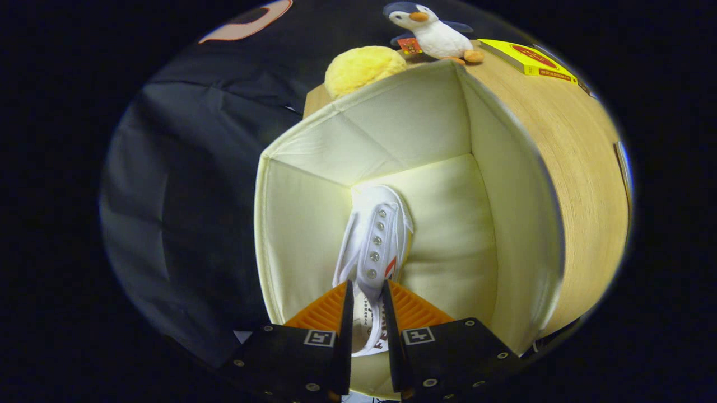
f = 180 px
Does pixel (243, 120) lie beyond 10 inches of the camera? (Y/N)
Y
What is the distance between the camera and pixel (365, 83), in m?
roughly 0.233 meters
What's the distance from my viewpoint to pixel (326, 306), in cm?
roughly 10.2 centimeters
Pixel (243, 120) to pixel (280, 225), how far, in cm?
roughly 72.1 centimeters
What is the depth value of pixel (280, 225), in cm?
roughly 15.1 centimeters
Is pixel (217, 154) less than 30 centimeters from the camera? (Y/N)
N
